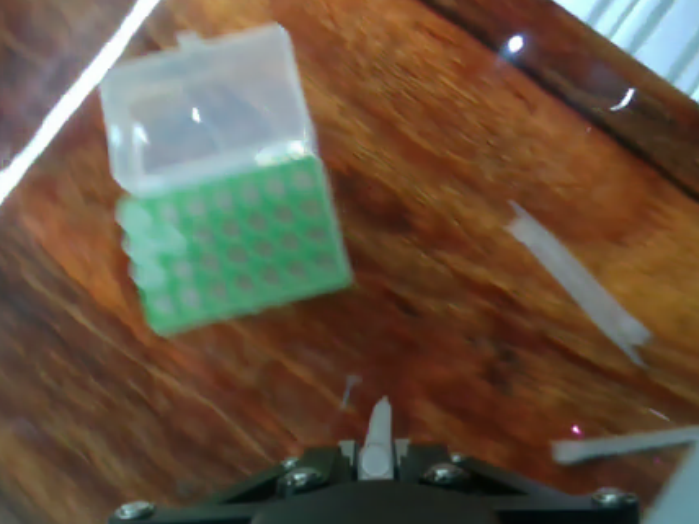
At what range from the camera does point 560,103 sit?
582mm

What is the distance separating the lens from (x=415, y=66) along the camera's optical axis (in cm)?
59.0

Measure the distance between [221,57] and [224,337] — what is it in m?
0.224

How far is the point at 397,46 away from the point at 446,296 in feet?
0.672

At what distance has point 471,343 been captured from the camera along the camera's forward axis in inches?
22.87

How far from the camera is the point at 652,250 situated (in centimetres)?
57.5

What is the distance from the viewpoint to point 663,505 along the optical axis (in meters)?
0.566

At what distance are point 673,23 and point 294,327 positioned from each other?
1.277 feet

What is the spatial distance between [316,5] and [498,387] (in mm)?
339

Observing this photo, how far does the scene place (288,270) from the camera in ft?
1.501

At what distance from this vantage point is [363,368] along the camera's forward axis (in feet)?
1.920

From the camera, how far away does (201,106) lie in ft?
1.956

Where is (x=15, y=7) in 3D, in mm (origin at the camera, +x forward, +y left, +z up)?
(610, 269, 205)

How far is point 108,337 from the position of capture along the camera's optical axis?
1.959 feet

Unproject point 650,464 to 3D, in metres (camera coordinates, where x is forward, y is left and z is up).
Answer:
(0.571, -0.236, -0.158)

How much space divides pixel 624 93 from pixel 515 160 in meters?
0.103

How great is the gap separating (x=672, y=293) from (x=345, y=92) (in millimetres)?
305

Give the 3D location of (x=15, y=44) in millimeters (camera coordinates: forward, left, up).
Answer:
(609, 268, 175)
